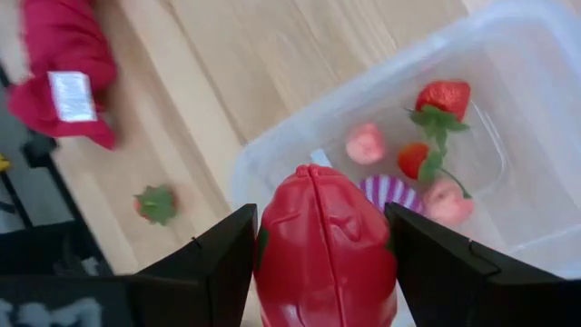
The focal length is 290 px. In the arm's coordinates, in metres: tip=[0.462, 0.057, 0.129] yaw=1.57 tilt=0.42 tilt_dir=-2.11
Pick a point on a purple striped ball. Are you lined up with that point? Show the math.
Purple striped ball: at (386, 190)
Going straight down, the gripper lands at: (319, 214)
Offset right in the image ~ 0.018 m
Offset up in the image ~ -0.010 m, after correcting for the viewing angle (in raw pixels, the point is above the landing spot)
Image right, in the arm's axes = (cos(yaw), sin(yaw)) = (cos(1.57), sin(1.57)) = (0.001, 1.000)
Image up, in the arm's axes = (-sin(yaw), cos(yaw)) = (-1.000, 0.001)
Move = offset right * image right + offset up * image up = 0.018 * (0.001, 1.000) + (-0.010) * (-1.000, 0.001) = (0.010, 0.018) m
Target = tip + move = (0.462, 0.057) + (0.010, 0.018) = (0.472, 0.075) m
Length of the move = sqrt(0.010**2 + 0.018**2) = 0.021 m
Lined up (within 0.02 m)? 0.021 >= 0.02, so no
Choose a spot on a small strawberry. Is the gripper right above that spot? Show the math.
Small strawberry: at (154, 203)
Going straight down, the gripper lands at: (319, 214)
Offset right in the image ~ -0.183 m
Offset up in the image ~ -0.041 m, after correcting for the viewing angle (in raw pixels, the point is above the landing spot)
Image right, in the arm's axes = (cos(yaw), sin(yaw)) = (cos(1.57), sin(1.57)) = (0.001, 1.000)
Image up, in the arm's axes = (-sin(yaw), cos(yaw)) = (-1.000, 0.001)
Move = offset right * image right + offset up * image up = -0.183 * (0.001, 1.000) + (-0.041) * (-1.000, 0.001) = (0.041, -0.183) m
Target = tip + move = (0.462, 0.057) + (0.041, -0.183) = (0.503, -0.126) m
Length of the move = sqrt(0.041**2 + (-0.183)**2) = 0.188 m
Lined up (within 0.02 m)? 0.188 >= 0.02, so no
